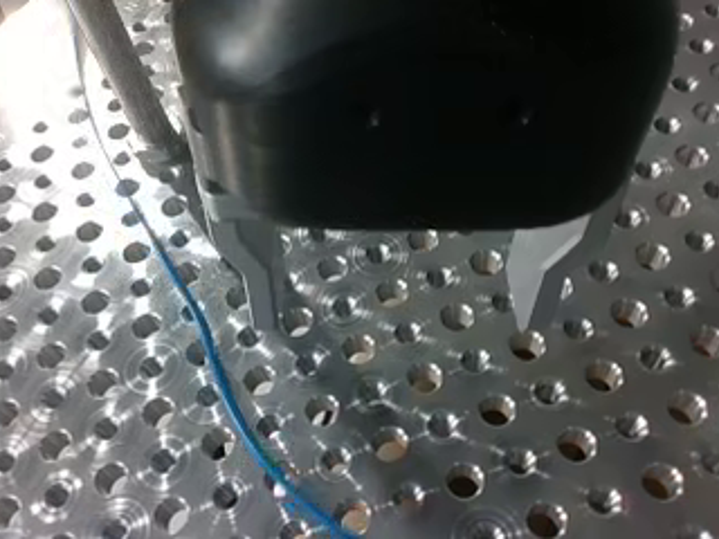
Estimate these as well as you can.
- How far back from the lens is the spot at pixel x=623, y=317? Use m. No need to be exact.
- Roughly 0.19 meters.
- Depth of the spot at pixel x=425, y=306 from the viewer? Use m. No need to be exact.
- Roughly 0.19 meters.
- i need the depth for the spot at pixel x=383, y=263
Use m. No need to be exact.
- Roughly 0.20 meters.
- Report the depth value at the spot at pixel x=450, y=486. Use m. No need to be exact.
- Roughly 0.17 meters.
- Estimate how far from the lens the spot at pixel x=711, y=180 is. Use m. No need to be exact.
- Roughly 0.20 meters.
- How far apart, point to point, are the spot at pixel x=711, y=180 and the spot at pixel x=623, y=317? Use m. No need to be exact.
- Roughly 0.05 meters.
- What is the direct line distance between the spot at pixel x=517, y=448 and the spot at pixel x=383, y=263? Use m. No need to be exact.
- Roughly 0.07 meters.
- Let me know the depth of the spot at pixel x=255, y=405. Use m. No need to be exact.
- Roughly 0.18 meters.
